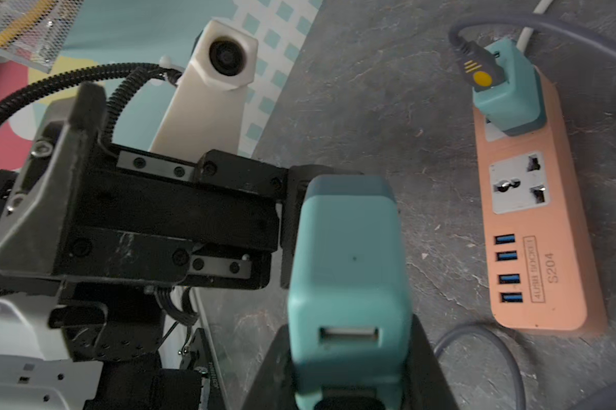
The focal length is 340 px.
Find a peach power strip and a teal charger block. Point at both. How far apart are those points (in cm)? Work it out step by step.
Peach power strip: at (544, 290), depth ≈ 18.5 cm
Teal charger block: at (349, 306), depth ≈ 6.9 cm
Gap across the image ≈ 11.6 cm
Depth gap = 18.5 - 6.9 = 11.6 cm
Total distance = √(gap across the image² + depth gap²) = √(11.6² + 11.6²) = 16.4 cm
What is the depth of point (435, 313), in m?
0.261
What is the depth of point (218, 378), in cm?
46.4
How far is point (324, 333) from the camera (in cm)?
7.1
